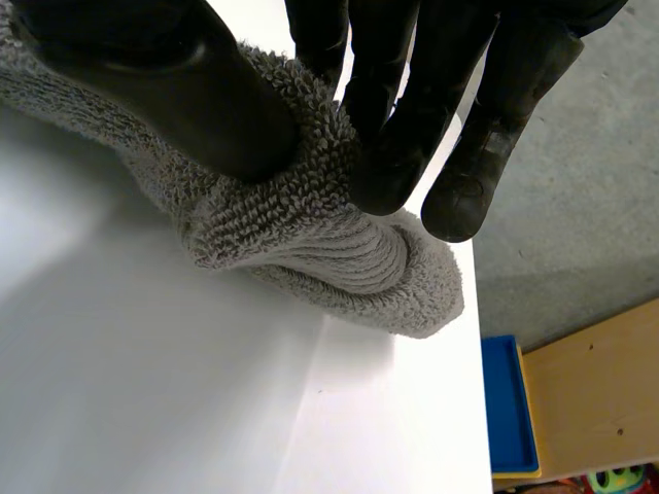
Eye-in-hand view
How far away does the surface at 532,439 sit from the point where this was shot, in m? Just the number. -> 0.825
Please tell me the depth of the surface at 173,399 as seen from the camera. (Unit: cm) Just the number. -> 15.8
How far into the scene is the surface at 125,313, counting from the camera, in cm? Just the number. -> 16.0
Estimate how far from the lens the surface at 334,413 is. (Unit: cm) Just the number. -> 20.3
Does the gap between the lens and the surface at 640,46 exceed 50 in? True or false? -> false
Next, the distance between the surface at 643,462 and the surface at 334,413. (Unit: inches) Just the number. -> 30.5
